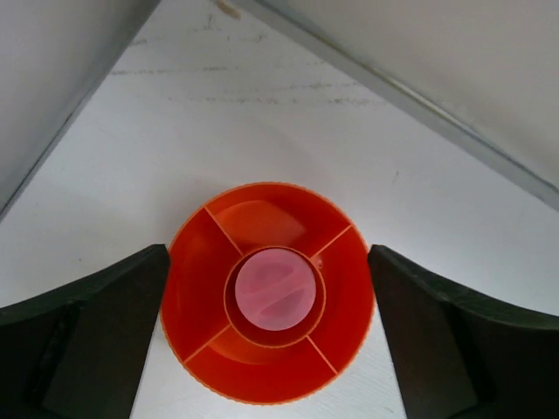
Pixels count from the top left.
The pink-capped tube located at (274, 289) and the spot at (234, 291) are one inch apart.
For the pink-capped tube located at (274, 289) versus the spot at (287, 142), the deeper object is the spot at (287, 142).
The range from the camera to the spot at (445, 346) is three inches.
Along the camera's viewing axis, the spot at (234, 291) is eight inches out.
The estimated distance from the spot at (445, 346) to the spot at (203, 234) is seven inches.
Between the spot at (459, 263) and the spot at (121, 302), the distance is thirteen inches.
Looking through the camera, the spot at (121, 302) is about four inches away.
